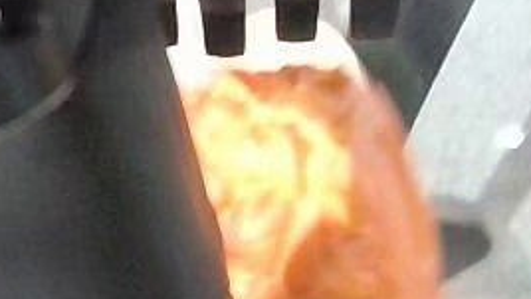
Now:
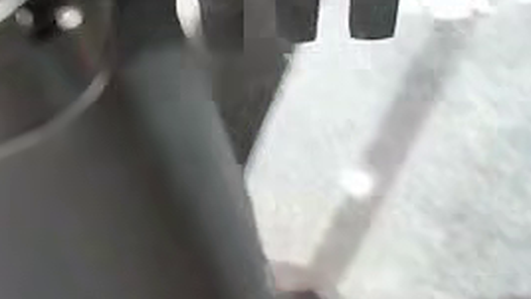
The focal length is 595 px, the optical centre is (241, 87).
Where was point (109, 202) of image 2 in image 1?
on the gripper
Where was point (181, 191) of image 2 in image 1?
on the gripper
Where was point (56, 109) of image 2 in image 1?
on the gripper
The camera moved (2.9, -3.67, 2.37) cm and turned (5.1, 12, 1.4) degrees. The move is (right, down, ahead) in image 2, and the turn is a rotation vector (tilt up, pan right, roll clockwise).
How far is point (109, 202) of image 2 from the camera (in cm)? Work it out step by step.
In image 1: it moves with the camera, so can't triangulate
Depth by eye ≈ 6.3 cm
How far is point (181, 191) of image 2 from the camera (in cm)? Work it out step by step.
In image 1: it moves with the camera, so can't triangulate
Depth by eye ≈ 7.1 cm
